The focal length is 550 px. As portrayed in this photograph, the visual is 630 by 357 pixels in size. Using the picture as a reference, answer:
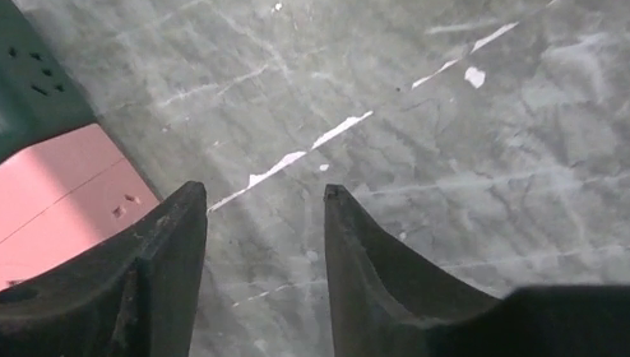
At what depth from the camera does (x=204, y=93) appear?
0.642 feet

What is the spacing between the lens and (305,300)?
202mm

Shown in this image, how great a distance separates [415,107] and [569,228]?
6.7 cm

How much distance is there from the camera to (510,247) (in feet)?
0.648

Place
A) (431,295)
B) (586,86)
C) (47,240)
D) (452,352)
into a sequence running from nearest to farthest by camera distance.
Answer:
(452,352), (431,295), (47,240), (586,86)

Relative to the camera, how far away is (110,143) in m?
0.179

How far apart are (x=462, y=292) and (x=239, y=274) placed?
0.433 feet

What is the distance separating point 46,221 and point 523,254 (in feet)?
0.500

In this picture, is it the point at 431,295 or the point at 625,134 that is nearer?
the point at 431,295

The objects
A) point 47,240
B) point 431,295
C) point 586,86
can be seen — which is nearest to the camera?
point 431,295

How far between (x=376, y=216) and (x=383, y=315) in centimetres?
13.3

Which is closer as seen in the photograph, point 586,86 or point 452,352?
point 452,352

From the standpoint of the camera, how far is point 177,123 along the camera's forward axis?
0.197 metres

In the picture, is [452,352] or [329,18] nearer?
[452,352]

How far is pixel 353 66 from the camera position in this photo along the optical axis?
193 millimetres

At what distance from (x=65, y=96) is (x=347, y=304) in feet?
0.408

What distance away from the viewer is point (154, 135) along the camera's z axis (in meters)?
0.198

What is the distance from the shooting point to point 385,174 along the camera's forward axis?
0.196m

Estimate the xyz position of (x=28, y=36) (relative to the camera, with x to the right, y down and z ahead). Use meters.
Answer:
(-0.093, -0.046, 0.170)

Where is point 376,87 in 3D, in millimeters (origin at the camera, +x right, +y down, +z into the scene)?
(21, -32, 194)

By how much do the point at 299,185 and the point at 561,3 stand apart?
0.361 ft

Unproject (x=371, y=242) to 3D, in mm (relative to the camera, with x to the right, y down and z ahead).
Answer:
(10, 11, 102)

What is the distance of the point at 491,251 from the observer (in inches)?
7.79
